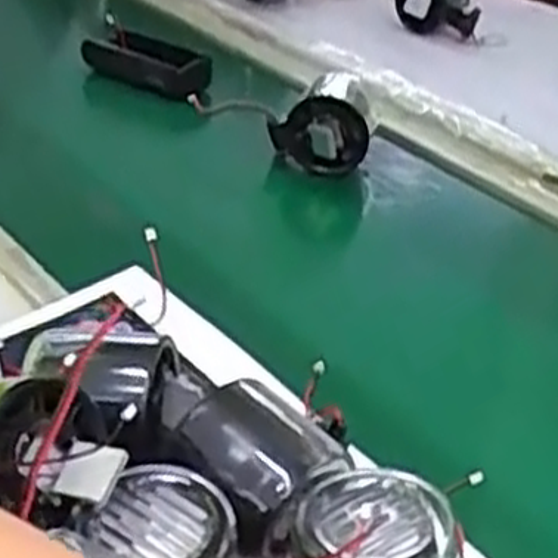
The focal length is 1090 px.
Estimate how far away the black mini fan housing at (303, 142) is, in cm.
74.0
